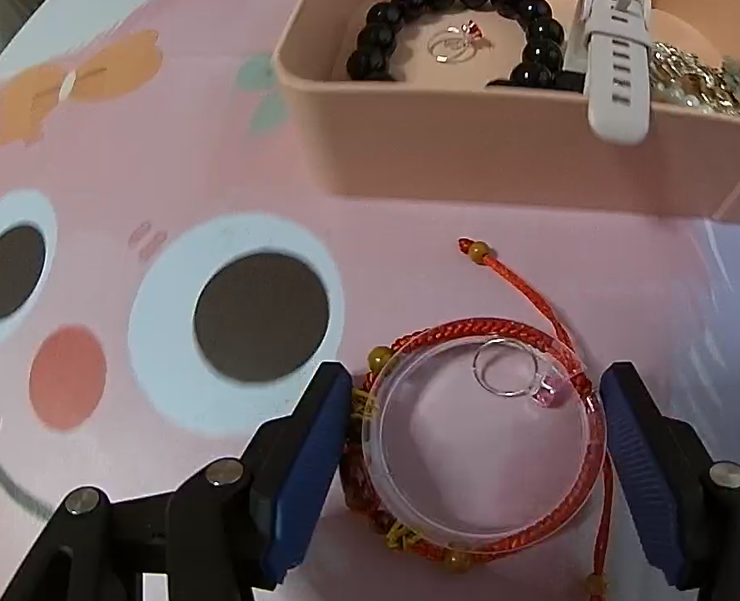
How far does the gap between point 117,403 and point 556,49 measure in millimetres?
189

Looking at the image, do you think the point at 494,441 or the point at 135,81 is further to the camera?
the point at 135,81

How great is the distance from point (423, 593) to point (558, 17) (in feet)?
0.730

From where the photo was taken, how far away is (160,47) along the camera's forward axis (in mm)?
208

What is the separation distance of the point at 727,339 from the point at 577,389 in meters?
0.053

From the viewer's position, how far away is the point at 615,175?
13.1cm

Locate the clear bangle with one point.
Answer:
(485, 434)

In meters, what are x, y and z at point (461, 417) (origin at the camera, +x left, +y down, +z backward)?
(-0.022, 0.030, -0.127)

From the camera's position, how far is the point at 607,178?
13.3 centimetres

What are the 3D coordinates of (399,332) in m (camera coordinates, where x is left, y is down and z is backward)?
(-0.008, 0.009, -0.139)

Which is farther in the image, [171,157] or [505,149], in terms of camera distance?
[171,157]

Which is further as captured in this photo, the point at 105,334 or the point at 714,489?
the point at 105,334

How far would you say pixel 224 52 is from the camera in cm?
19.9

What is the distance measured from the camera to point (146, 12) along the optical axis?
0.735 ft

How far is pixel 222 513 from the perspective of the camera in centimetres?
7.1

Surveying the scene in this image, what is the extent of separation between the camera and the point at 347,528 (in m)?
0.119

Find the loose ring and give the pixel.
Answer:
(514, 372)

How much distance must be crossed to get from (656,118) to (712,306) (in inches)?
2.47

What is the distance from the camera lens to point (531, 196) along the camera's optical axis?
0.147 metres
